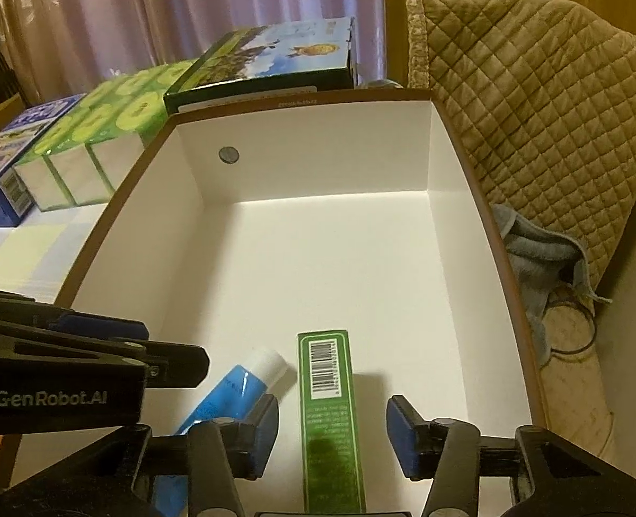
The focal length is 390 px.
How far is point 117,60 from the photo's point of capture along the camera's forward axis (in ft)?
4.579

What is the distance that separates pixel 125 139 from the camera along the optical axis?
16.12 inches

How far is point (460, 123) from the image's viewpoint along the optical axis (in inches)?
20.37

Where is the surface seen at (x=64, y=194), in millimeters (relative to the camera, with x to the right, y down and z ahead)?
(-359, -101, 478)

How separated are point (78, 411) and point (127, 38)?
1.730 meters

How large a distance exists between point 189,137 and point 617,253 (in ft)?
2.634

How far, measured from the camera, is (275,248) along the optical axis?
0.367 m

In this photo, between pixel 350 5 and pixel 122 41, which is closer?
pixel 350 5

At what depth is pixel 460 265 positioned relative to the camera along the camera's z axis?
0.263 metres

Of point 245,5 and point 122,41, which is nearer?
point 245,5

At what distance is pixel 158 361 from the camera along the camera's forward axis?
0.136 m

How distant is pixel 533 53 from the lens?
1.413 feet

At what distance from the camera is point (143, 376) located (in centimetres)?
10.5

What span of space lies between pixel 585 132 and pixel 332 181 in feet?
1.326

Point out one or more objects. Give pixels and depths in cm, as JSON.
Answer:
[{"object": "blue box", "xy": [6, 163], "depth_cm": 46.7}, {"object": "quilted cover", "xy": [546, 117], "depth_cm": 48.5}, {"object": "barcode", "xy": [324, 368], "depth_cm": 21.2}, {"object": "dark green printed box", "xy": [275, 59], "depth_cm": 39.9}, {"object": "white cap", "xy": [267, 365], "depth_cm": 25.3}]

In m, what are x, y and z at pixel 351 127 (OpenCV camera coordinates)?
(0.029, -0.121, 0.351)

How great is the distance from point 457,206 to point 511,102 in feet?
1.074

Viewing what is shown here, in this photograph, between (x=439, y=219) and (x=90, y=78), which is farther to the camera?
(x=90, y=78)
